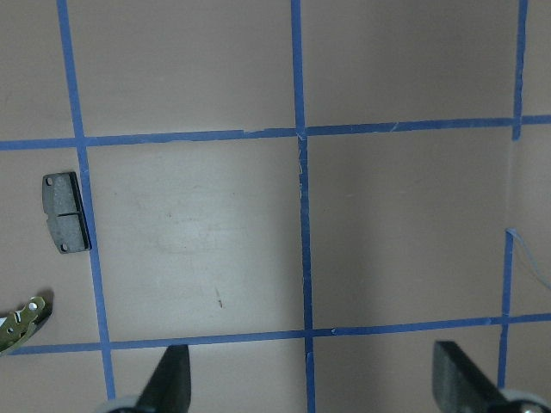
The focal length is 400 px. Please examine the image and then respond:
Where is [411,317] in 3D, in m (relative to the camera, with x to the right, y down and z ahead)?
(0.163, 0.134, 0.485)

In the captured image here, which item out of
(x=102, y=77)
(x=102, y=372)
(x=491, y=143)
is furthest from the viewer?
(x=102, y=372)

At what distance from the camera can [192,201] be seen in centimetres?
45.1

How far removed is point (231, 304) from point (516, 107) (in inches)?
15.58

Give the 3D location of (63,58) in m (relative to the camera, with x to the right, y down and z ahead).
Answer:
(-0.226, -0.158, 0.420)

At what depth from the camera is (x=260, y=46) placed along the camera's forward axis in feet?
1.40

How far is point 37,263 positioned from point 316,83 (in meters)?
0.38

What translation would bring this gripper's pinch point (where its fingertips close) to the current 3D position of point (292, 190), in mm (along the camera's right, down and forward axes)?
(4, -77, 293)

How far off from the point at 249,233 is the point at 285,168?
8.6cm

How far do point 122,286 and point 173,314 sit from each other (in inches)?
2.64

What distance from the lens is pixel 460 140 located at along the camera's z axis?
451 millimetres

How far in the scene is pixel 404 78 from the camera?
1.433ft

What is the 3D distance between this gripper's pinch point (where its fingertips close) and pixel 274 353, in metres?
0.35

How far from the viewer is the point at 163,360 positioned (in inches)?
5.19

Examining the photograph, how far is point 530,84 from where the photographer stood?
0.44 m

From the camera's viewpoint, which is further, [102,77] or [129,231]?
[129,231]

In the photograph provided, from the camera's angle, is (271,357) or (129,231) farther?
(271,357)

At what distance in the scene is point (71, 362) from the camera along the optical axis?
478 millimetres

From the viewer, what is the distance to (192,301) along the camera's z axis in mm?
471

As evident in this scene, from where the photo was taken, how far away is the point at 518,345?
497mm

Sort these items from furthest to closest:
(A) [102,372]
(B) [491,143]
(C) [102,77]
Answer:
(A) [102,372]
(B) [491,143]
(C) [102,77]

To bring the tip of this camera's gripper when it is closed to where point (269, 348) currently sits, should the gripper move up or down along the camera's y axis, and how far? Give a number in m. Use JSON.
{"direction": "down", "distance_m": 0.113}

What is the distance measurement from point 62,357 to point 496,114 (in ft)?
1.90

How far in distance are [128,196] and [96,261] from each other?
0.09m

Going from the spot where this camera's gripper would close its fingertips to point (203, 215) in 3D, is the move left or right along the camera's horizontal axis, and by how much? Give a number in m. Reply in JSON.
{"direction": "left", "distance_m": 0.097}

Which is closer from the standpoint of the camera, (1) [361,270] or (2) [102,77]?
(2) [102,77]

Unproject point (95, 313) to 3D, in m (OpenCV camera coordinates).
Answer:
(-0.214, 0.124, 0.469)
